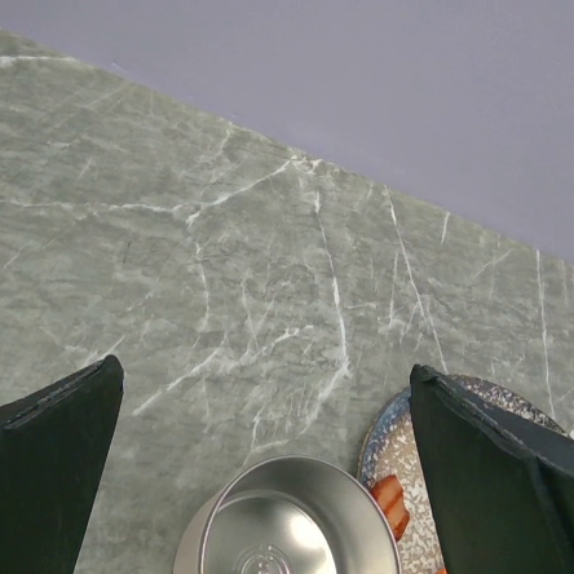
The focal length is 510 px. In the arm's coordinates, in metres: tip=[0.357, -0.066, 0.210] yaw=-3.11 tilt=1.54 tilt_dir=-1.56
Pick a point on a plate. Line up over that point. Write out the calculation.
Plate: pixel (391, 451)
Spot straight below the gripper: (128, 529)
Gap right in the image ≈ 0.180 m
Gap up in the image ≈ 0.074 m
Image right, in the arm's axes = (cos(yaw), sin(yaw)) = (cos(-3.11), sin(-3.11)) = (-1.000, -0.032)
Image up, in the arm's axes = (-sin(yaw), cos(yaw)) = (0.032, -1.000)
Move = gap right · image right + gap up · image up = 0.180 · (-1.000, -0.032) + 0.074 · (0.032, -1.000) = (-0.178, -0.080) m
Target = tip + move = (0.357, -0.066) + (-0.178, -0.080) = (0.179, -0.146) m
Length of the move = √((-0.178)² + (-0.080)²) = 0.195 m
Lined up before the move (within 0.02 m)? 0.195 ≥ 0.02, so no
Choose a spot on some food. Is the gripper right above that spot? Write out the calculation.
Food: pixel (387, 491)
Spot straight below the gripper: (128, 529)
Gap right in the image ≈ 0.164 m
Gap up in the image ≈ 0.038 m
Image right, in the arm's axes = (cos(yaw), sin(yaw)) = (cos(-3.11), sin(-3.11)) = (-1.000, -0.032)
Image up, in the arm's axes = (-sin(yaw), cos(yaw)) = (0.032, -1.000)
Move = gap right · image right + gap up · image up = 0.164 · (-1.000, -0.032) + 0.038 · (0.032, -1.000) = (-0.163, -0.043) m
Target = tip + move = (0.357, -0.066) + (-0.163, -0.043) = (0.194, -0.109) m
Length of the move = √((-0.163)² + (-0.043)²) = 0.169 m
Lined up (within 0.02 m)? 0.169 ≥ 0.02, so no
